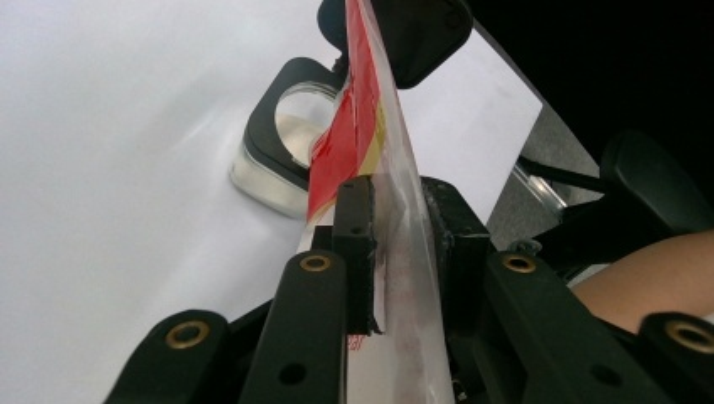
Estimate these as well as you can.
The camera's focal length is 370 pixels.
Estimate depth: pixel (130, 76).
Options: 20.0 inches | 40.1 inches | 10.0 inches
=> 10.0 inches
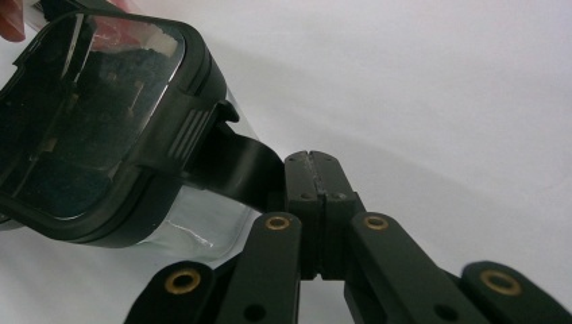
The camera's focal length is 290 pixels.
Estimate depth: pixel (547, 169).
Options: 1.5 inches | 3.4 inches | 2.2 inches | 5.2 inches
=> 5.2 inches
